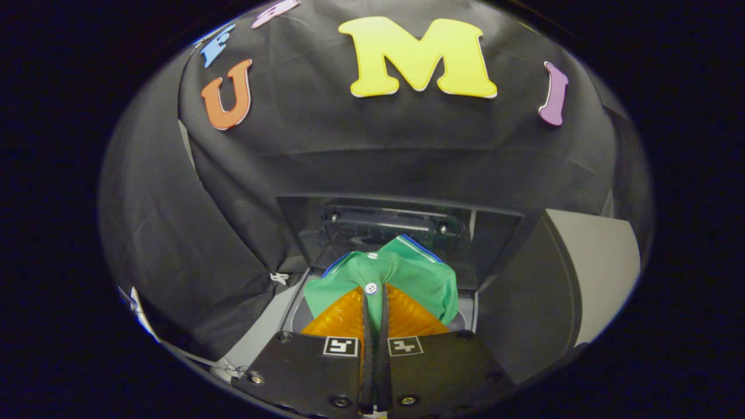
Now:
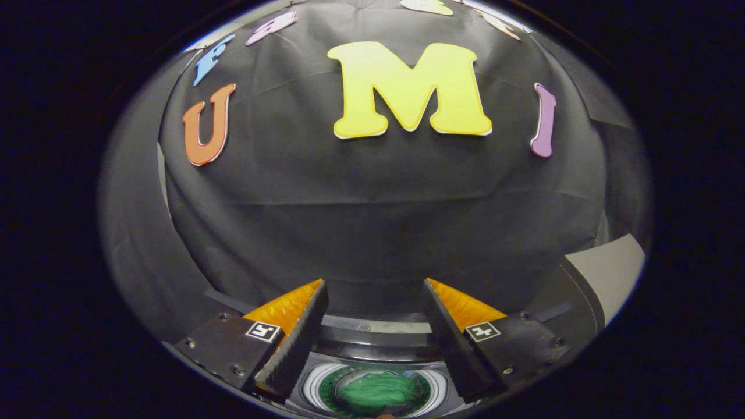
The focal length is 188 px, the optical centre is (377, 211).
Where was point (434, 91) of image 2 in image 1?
[441, 58]
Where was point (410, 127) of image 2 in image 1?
[419, 88]
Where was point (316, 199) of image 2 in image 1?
[338, 147]
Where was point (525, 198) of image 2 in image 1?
[529, 158]
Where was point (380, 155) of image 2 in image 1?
[393, 110]
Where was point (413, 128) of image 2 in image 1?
[422, 88]
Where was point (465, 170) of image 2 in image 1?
[471, 126]
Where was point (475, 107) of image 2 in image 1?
[480, 73]
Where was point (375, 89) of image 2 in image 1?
[385, 57]
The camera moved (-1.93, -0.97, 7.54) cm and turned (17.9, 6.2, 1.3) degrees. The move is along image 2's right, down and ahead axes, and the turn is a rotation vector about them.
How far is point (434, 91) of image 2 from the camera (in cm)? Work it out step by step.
Same point in image 1: (441, 58)
Lens distortion: too large to triangulate
Estimated depth ≈ 31.2 cm
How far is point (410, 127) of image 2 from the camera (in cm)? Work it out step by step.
Same point in image 1: (419, 88)
Lens distortion: too large to triangulate
Estimated depth ≈ 36.0 cm
